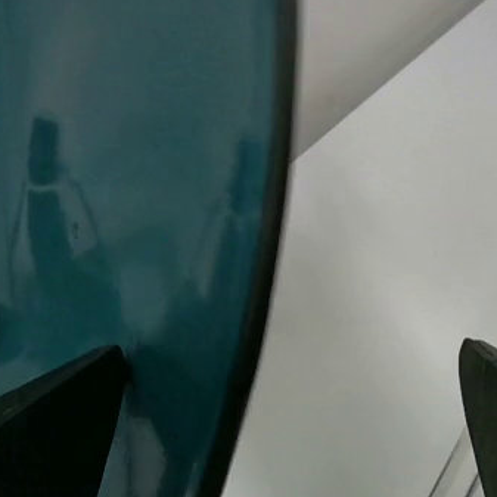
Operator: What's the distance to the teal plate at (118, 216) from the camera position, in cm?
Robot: 14.4 cm
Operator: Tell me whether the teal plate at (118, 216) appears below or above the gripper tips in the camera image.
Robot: above
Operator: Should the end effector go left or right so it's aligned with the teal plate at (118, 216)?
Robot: left
